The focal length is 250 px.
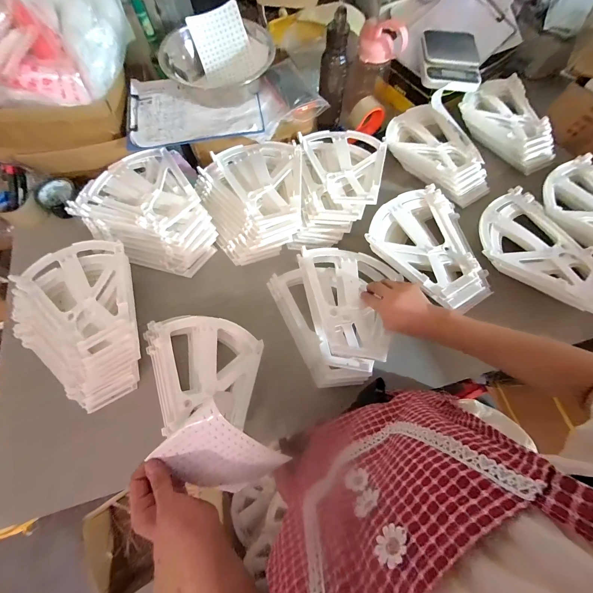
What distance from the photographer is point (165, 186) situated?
598 millimetres

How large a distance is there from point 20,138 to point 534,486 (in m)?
0.946

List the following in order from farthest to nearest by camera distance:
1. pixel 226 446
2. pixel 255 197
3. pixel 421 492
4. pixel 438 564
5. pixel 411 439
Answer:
pixel 255 197
pixel 226 446
pixel 411 439
pixel 421 492
pixel 438 564

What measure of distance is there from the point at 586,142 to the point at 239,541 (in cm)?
180.8

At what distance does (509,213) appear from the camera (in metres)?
0.588

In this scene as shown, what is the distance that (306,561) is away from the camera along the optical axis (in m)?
0.236

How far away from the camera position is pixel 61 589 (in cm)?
107.6

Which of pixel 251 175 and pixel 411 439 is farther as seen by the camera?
pixel 251 175

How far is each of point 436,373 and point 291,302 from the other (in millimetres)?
339

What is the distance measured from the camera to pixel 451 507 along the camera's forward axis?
0.195 metres

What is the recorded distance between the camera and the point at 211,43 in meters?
0.612

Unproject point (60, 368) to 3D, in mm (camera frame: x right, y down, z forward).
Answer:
(-459, 140, 495)

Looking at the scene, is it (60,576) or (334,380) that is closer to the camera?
(334,380)

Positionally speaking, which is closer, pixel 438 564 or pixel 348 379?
pixel 438 564

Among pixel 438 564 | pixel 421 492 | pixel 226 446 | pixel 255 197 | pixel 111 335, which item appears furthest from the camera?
pixel 255 197

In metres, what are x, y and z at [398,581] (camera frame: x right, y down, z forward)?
(0.072, 0.203, 0.181)

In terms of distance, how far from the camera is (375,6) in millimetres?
756

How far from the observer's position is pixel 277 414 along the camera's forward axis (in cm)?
50.1

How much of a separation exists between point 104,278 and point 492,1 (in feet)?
4.132

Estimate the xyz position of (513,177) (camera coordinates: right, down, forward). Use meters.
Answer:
(0.603, -0.332, 0.708)

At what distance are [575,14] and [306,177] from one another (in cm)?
100.0

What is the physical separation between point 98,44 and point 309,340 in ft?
2.416

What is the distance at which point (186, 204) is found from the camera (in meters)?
0.574
